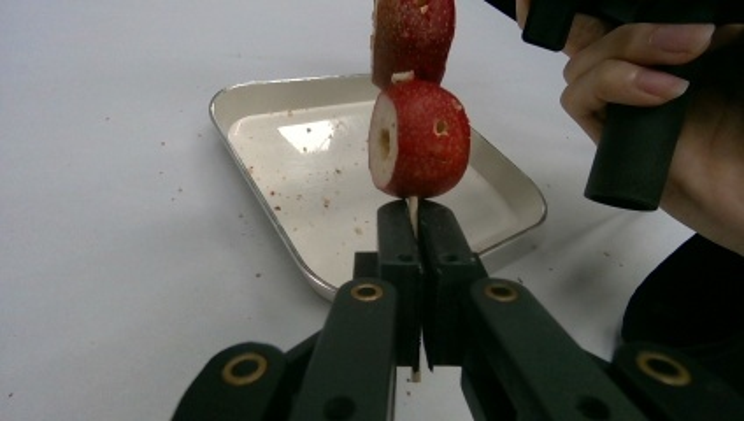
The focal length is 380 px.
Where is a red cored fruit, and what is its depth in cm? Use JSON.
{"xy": [420, 125], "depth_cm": 8.9}
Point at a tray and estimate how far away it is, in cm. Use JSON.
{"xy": [293, 121], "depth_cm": 22.9}
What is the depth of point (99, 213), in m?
0.15
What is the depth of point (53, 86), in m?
0.20
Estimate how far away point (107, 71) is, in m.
0.22
